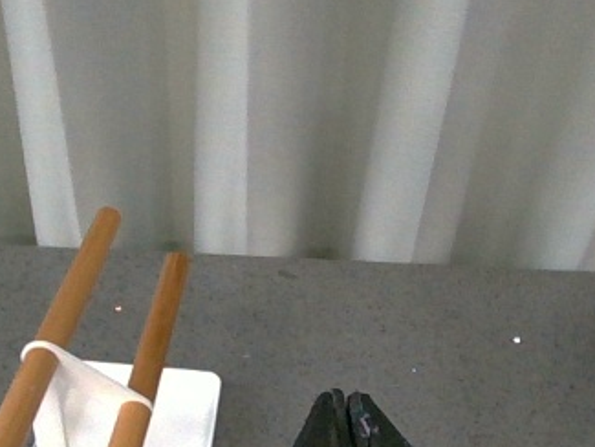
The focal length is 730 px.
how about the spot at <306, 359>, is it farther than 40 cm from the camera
yes

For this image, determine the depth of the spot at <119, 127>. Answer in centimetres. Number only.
59.2

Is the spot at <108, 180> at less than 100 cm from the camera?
yes

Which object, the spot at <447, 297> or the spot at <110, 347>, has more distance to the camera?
spot at <447, 297>

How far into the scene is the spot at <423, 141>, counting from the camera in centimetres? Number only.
59.0

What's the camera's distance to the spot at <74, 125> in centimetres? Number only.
55.8

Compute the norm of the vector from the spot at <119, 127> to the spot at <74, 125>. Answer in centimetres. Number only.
4.3

